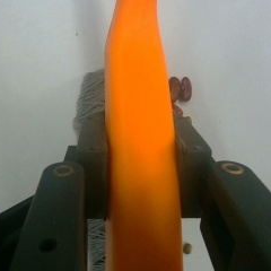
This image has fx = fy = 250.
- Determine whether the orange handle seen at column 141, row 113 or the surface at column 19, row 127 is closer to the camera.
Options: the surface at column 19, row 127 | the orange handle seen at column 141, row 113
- the orange handle seen at column 141, row 113
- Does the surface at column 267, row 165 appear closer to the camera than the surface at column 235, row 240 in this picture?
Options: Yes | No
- No
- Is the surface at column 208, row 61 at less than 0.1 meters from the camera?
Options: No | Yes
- No
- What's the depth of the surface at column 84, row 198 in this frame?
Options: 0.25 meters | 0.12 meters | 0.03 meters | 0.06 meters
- 0.06 meters
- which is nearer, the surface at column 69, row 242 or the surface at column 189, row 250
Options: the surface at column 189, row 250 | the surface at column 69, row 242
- the surface at column 69, row 242
